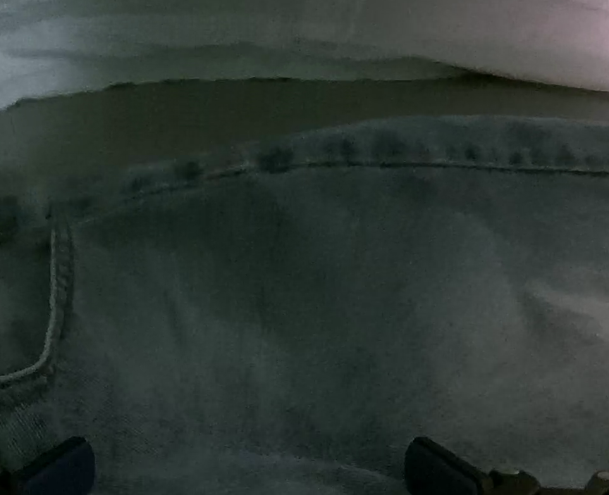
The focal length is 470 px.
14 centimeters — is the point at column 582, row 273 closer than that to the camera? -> no
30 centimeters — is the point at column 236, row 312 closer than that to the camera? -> yes
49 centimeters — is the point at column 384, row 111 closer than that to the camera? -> yes
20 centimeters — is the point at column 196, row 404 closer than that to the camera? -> yes
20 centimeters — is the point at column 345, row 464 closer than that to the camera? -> yes
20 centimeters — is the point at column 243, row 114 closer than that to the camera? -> no
